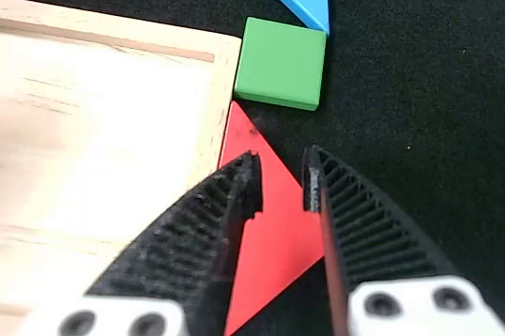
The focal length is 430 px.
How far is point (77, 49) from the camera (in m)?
0.18
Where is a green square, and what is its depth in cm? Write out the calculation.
Location: (280, 68)
Endpoints: (240, 56), (321, 71)
Size in pixels = √((321 - 240)² + (71 - 56)²) = 82 px
Actual size ≈ 3.4 cm
Distance from the camera = focal length × actual size / size in pixels = 430 × 3.4 / 82 = 17.8 cm
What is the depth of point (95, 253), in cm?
15.1
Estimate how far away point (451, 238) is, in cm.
17.1
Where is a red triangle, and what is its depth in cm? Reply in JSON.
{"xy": [283, 245], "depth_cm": 15.8}
